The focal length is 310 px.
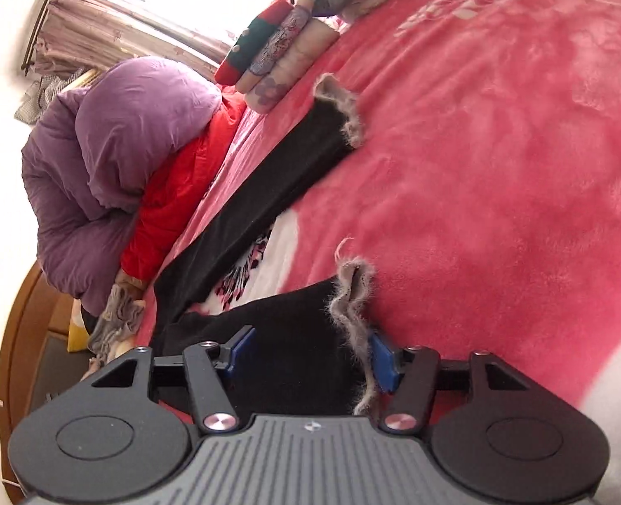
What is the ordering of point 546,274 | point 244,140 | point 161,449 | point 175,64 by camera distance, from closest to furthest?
1. point 161,449
2. point 546,274
3. point 244,140
4. point 175,64

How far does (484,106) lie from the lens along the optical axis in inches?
5.27

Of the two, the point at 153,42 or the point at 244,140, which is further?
the point at 153,42

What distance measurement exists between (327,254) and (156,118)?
2.120 feet

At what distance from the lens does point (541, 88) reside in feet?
0.344

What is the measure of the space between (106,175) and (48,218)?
331 millimetres

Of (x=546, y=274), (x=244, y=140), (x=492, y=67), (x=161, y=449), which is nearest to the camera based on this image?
(x=161, y=449)

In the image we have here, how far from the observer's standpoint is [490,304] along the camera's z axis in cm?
10.1

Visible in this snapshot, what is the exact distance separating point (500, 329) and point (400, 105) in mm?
166

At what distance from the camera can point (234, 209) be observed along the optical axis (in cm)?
36.5

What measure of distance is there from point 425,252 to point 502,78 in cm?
11.4

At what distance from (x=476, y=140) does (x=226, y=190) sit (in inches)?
16.29

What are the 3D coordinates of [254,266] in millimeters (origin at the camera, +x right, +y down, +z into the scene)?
(-50, 13, 272)

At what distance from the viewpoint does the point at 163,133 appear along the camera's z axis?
24.63 inches

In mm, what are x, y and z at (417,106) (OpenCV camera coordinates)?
(70, -97, 177)

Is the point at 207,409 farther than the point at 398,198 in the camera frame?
No

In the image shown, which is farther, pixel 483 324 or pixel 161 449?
pixel 483 324

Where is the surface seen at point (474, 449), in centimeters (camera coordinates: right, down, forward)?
(3.1, 3.7, 4.3)

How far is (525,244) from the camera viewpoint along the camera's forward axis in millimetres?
96

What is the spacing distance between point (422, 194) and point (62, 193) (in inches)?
39.84

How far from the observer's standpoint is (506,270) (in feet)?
0.325

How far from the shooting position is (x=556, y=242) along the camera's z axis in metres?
0.085

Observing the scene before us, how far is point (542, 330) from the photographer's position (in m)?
0.080
